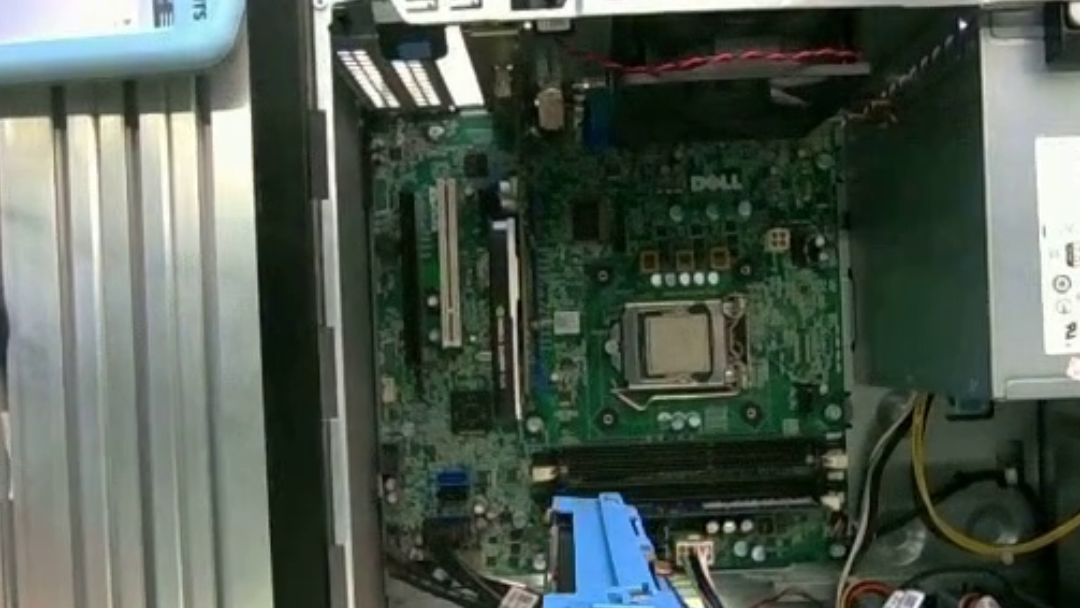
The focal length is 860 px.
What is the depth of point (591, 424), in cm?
44.5
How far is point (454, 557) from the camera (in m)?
0.392
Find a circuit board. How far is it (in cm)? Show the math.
Location: (606, 321)
Endpoints: (379, 345), (841, 333)
Size in the image = √((841 - 379)² + (345 - 333)²) = 462 px
Actual size ≈ 24.2 cm
Depth = focal length · actual size / size in the image = 860 · 24.2 / 462 = 45.0 cm
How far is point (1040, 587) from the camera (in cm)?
44.1
